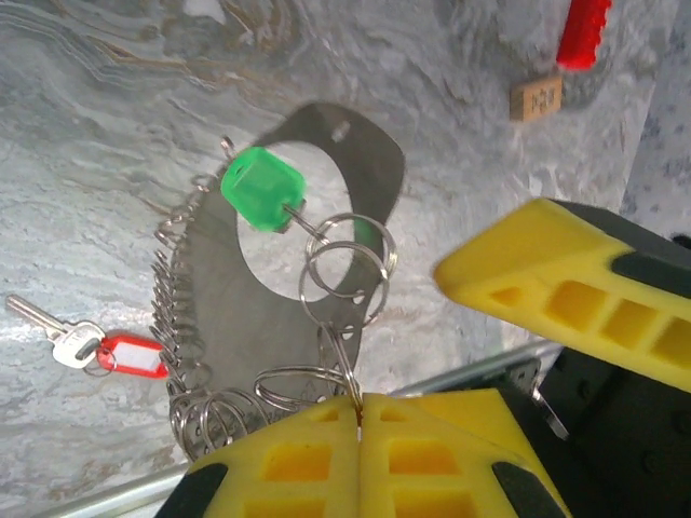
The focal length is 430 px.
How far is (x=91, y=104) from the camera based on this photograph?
20.5 cm

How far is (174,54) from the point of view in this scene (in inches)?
8.64

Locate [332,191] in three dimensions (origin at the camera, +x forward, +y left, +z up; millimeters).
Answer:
(303, 13, 49)

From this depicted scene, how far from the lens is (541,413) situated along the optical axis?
0.156 m

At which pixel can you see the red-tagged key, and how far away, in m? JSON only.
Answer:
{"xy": [108, 351], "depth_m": 0.239}

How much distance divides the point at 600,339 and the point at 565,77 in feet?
1.385

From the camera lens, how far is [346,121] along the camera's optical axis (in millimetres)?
292

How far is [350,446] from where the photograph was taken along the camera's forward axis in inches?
2.70

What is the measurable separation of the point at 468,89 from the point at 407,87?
68 millimetres

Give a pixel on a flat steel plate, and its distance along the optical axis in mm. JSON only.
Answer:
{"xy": [232, 302], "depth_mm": 278}

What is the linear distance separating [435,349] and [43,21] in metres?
0.385

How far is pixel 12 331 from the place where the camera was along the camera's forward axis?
21.3 cm

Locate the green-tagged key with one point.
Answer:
(262,192)

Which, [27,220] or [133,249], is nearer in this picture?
[27,220]

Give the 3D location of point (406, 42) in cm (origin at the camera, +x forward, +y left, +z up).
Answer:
(30.2, -4.0, 15.6)

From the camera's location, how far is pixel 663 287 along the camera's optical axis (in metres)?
0.085

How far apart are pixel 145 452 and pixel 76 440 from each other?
0.044 m

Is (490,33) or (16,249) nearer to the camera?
(16,249)

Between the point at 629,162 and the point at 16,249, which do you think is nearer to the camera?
the point at 16,249

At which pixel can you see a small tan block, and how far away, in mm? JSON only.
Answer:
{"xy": [537, 100], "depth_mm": 386}

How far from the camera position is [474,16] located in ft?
1.087
